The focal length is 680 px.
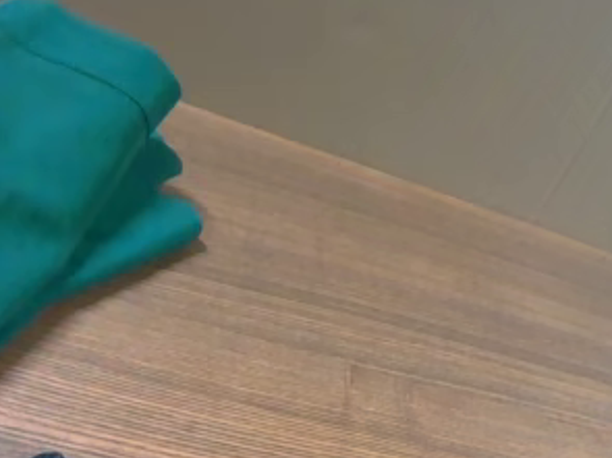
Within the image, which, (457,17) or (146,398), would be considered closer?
(146,398)

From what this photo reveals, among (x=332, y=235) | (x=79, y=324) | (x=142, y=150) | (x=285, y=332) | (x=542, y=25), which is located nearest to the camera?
(x=79, y=324)

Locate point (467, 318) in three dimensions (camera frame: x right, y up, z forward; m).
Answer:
(0.115, -0.063, 0.463)

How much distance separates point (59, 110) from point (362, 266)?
0.216 m

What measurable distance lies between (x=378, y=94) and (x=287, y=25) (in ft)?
0.314

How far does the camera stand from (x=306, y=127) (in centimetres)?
61.5

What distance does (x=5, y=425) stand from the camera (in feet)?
0.940

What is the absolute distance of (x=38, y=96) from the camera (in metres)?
0.369

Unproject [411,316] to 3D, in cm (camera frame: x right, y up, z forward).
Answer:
(7.1, -5.8, 44.3)

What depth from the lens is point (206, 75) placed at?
59.8 centimetres

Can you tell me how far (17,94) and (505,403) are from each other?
0.319 m

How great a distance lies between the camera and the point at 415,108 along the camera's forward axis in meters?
0.598

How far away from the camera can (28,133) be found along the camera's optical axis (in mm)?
353

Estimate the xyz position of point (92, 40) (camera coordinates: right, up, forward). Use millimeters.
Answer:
(-117, 106, 403)

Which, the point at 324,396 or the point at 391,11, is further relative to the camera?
the point at 391,11

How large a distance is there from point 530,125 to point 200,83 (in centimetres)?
29.4

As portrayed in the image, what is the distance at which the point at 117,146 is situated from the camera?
0.376 metres

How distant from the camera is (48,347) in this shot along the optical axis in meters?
0.328

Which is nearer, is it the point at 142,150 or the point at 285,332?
the point at 285,332

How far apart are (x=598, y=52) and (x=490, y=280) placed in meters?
0.224

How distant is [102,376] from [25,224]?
0.255 feet

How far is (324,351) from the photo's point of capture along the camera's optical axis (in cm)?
38.7

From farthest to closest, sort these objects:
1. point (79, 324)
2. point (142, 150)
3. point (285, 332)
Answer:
point (142, 150) → point (285, 332) → point (79, 324)
